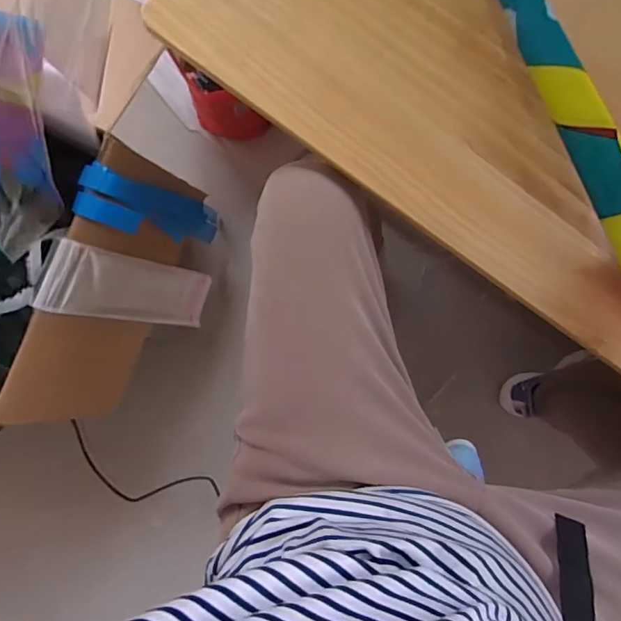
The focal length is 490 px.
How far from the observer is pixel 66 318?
66.5cm

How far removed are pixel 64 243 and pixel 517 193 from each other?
0.532 m

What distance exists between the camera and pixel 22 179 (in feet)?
1.808

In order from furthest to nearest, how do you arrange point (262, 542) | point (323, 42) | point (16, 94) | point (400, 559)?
point (16, 94) > point (323, 42) > point (262, 542) > point (400, 559)

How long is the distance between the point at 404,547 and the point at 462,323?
0.678 meters

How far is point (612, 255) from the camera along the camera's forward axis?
0.437 metres

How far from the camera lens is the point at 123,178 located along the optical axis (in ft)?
2.141

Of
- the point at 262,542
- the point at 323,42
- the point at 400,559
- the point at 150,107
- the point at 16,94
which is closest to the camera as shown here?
the point at 400,559

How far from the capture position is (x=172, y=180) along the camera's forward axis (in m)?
0.709

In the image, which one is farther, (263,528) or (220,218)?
(220,218)

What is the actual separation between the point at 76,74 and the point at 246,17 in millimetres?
245

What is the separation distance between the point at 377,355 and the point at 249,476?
0.167 metres

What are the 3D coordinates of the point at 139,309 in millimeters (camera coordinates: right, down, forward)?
(-248, -4, 748)

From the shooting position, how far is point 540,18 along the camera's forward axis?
41.3 cm

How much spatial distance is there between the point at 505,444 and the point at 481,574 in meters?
0.643

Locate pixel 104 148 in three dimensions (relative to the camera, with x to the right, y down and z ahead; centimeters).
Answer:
(-25.2, -20.2, 62.6)

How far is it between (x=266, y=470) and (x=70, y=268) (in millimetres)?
377

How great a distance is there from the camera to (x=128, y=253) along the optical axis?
0.698 meters

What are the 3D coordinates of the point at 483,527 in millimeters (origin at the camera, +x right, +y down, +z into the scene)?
(151, 186, 415)

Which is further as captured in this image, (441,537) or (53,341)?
(53,341)

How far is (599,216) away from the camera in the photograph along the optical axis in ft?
1.422

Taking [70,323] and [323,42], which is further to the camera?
[70,323]

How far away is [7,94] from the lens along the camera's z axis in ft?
1.687
